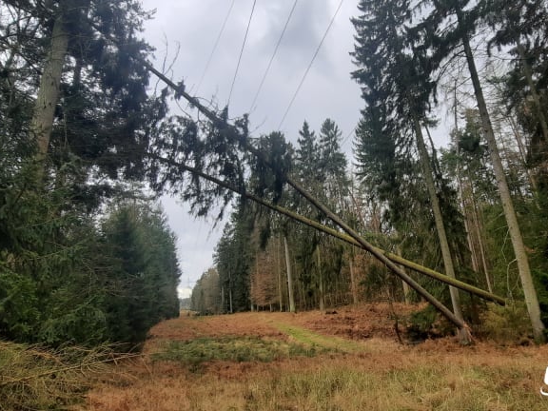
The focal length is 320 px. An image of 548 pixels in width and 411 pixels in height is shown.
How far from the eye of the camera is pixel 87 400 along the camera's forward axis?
4.85 meters

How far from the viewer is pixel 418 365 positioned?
6.68 metres

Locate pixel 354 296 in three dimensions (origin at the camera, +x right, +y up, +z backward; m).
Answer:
(6.76, -7.60, -26.81)

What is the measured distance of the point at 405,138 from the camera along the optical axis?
12832mm

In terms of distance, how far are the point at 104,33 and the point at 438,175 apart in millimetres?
11581

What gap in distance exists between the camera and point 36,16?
638cm

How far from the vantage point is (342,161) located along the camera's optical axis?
28.5 metres

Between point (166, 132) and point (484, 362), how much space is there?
28.4ft

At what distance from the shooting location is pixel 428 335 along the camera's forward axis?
41.6 feet

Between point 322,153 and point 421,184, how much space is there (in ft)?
55.1

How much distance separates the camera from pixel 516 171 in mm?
16937

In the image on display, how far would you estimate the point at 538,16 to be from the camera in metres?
9.86

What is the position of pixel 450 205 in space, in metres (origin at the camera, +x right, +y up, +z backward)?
(6.74, -0.02, -12.14)

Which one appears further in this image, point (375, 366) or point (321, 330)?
point (321, 330)

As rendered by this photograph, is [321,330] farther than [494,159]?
Yes

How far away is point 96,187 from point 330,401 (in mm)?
7334

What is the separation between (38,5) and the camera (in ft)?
20.5

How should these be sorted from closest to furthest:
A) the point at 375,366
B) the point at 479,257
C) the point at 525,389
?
the point at 525,389 → the point at 375,366 → the point at 479,257

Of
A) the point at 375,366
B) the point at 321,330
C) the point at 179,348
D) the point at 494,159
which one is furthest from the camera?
the point at 321,330

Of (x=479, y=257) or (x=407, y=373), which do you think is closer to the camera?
(x=407, y=373)

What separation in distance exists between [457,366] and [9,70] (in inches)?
370

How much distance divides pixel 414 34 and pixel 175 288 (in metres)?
46.0

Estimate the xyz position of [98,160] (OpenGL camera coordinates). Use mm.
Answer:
(-4054, 1046, -7556)
